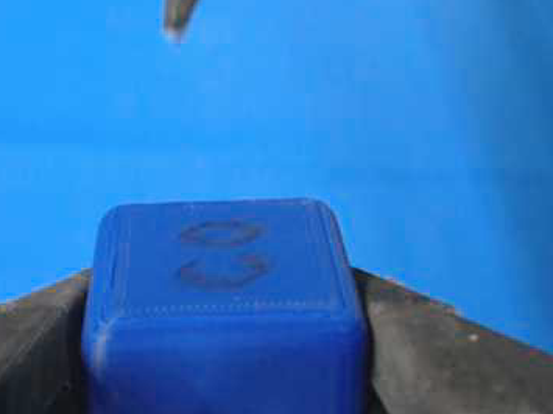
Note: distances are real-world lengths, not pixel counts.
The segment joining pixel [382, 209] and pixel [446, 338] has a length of 441 millimetres.
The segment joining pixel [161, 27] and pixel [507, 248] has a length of 238 millimetres.
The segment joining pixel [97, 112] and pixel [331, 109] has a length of 133 millimetres.
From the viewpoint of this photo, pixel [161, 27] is 605 millimetres away.
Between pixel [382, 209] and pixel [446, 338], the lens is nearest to pixel [446, 338].
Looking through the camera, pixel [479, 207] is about 564 millimetres away.
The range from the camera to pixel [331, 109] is 587 millimetres.
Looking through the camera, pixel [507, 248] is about 552 millimetres away.
